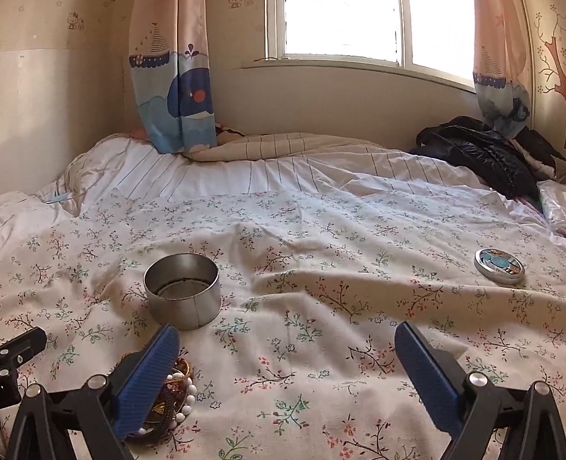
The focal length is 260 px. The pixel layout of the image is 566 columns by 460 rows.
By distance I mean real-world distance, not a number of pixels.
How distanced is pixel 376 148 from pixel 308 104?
1.324ft

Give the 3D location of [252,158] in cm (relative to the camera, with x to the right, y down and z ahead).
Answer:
(-11.6, -27.3, 97.8)

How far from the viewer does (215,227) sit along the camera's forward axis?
50.2 cm

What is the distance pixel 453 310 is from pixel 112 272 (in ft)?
1.62

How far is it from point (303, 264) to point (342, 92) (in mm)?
998

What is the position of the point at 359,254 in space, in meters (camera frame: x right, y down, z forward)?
(0.118, 0.037, 0.394)

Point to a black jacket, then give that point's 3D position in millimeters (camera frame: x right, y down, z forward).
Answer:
(482,153), at (711, -293, 721)

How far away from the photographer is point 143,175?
793 millimetres

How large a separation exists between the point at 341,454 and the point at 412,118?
130.3 cm

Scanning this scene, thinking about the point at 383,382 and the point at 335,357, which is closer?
the point at 383,382

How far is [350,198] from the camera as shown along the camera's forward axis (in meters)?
0.61

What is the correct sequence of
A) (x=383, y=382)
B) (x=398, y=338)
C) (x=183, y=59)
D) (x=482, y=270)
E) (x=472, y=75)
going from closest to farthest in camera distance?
(x=398, y=338)
(x=383, y=382)
(x=482, y=270)
(x=183, y=59)
(x=472, y=75)

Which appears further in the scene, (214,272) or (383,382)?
(214,272)

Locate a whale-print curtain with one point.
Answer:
(176, 93)

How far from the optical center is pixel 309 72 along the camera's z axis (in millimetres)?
1034

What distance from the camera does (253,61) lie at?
1022 millimetres

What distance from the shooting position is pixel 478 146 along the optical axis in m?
0.76

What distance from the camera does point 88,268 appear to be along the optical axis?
1.239 ft

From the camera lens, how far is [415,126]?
108.5 cm
